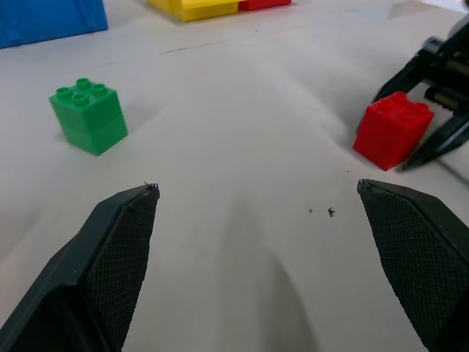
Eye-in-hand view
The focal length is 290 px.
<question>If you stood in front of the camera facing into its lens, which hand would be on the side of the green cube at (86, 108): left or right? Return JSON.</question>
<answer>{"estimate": "right"}</answer>
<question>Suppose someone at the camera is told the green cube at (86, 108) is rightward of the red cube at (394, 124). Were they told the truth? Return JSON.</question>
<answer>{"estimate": "no"}</answer>
